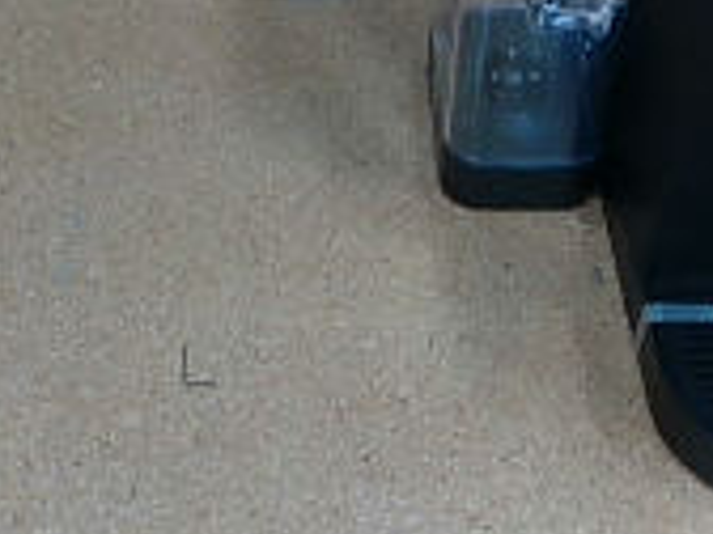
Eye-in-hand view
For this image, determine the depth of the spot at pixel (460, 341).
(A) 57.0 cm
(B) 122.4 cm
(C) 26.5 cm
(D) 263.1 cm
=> (A)
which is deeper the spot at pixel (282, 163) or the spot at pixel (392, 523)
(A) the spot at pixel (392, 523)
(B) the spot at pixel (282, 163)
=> (B)
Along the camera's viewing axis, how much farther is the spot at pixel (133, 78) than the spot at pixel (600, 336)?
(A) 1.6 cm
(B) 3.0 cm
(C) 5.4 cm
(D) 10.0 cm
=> (D)
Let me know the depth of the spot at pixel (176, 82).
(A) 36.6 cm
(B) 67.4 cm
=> (B)
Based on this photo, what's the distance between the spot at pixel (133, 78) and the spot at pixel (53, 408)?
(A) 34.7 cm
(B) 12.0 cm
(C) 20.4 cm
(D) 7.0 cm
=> (C)
